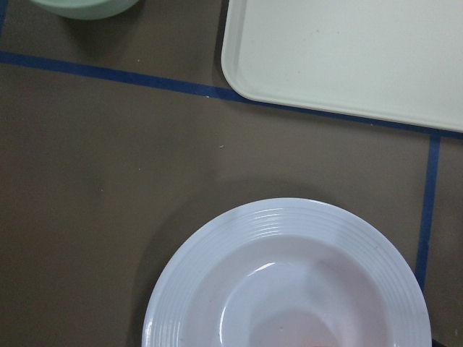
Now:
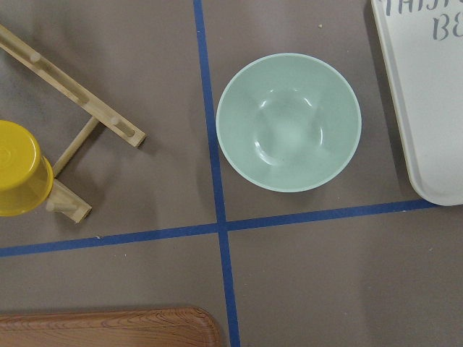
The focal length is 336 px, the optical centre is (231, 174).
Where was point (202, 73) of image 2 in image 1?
out of view
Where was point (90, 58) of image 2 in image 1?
out of view
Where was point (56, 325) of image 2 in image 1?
out of view
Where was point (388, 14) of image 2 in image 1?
out of view
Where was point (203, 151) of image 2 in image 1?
out of view
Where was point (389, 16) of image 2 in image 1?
out of view
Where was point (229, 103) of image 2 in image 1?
out of view
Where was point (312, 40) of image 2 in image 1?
out of view
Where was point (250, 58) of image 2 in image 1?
out of view
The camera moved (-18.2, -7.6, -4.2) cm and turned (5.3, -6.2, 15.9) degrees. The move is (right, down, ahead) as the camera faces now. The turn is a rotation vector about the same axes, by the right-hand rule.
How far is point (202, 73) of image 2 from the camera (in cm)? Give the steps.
Same point in image 1: out of view, so can't triangulate
Estimated depth ≈ 38.6 cm
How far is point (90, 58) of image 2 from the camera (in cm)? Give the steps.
Same point in image 1: out of view, so can't triangulate
Estimated depth ≈ 40.0 cm
